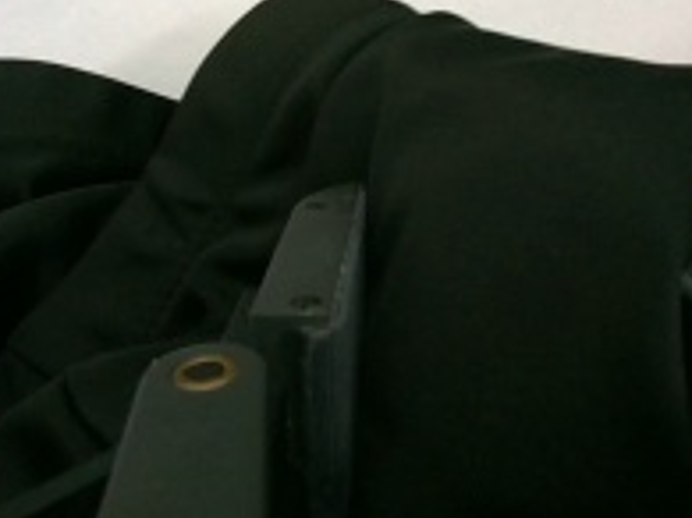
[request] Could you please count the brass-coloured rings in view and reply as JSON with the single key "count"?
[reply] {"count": 1}
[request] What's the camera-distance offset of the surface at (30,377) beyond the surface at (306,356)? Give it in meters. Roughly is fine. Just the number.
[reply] 0.07
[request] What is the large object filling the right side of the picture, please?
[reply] It is a piece of dark, black-looking fabric.
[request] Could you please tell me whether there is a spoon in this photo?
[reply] No, there is no spoon in view.
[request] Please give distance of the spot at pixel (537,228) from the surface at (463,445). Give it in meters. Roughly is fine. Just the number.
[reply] 0.03
